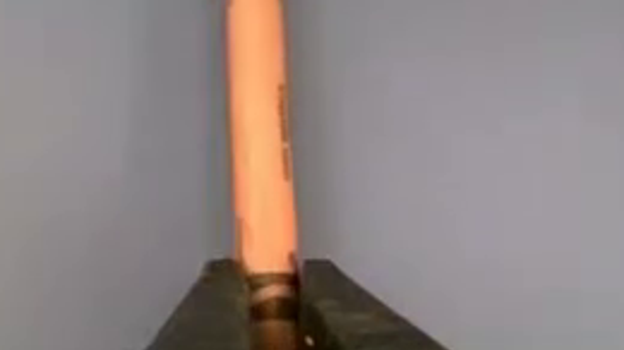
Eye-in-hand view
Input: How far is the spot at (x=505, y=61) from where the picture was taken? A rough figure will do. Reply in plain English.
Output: 128 mm from the camera.
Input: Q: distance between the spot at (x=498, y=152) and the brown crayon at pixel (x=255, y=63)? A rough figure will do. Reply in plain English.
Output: Looks like 41 mm.
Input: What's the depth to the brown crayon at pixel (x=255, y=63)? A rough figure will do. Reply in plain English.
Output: Roughly 110 mm from the viewpoint.
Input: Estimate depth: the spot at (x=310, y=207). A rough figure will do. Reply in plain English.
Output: Somewhere near 117 mm.
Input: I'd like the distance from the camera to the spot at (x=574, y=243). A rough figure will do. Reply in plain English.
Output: 123 mm.
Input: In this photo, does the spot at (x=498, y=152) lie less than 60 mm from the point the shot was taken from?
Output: no
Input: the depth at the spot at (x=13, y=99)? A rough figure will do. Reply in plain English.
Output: Around 113 mm.
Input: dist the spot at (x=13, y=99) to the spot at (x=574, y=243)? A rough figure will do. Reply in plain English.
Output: It's about 87 mm.
